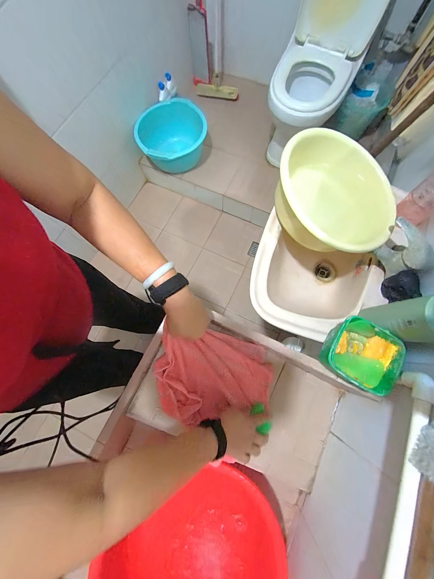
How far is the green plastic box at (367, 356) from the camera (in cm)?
42.1
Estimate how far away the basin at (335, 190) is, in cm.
52.2
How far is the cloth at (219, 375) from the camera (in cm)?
50.3
